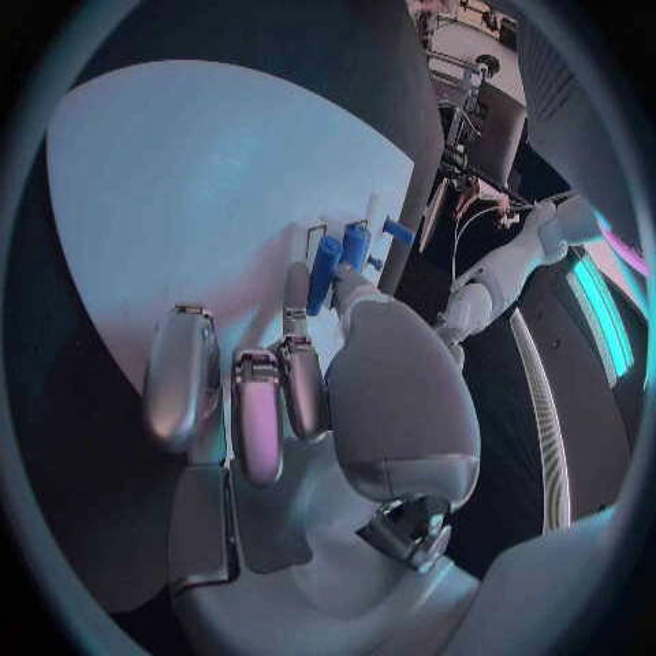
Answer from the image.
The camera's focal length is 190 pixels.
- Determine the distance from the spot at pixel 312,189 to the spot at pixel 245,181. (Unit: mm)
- ~52 mm
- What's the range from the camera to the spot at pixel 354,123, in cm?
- That's 11.1 cm.
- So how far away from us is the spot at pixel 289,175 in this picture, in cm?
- I'd estimate 9.3 cm.
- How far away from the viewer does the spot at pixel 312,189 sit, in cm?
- 11.2 cm, roughly.
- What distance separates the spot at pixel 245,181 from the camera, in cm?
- Depth: 7.5 cm.
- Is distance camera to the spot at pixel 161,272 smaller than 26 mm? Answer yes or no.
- no
